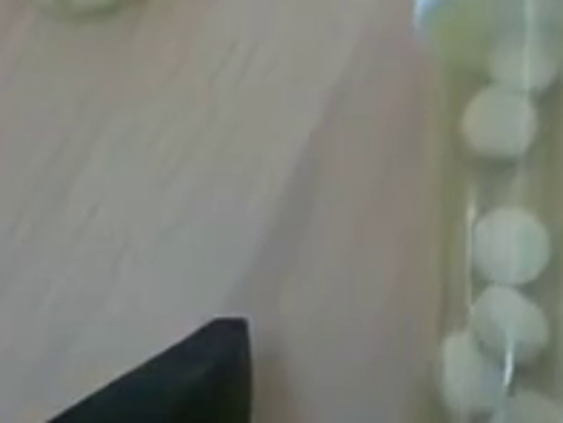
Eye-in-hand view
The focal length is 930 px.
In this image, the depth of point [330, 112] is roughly 12.5 centimetres.
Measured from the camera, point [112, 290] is 12.2 centimetres away.
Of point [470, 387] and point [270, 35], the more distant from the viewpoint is point [270, 35].
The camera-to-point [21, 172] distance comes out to 13.0 centimetres.
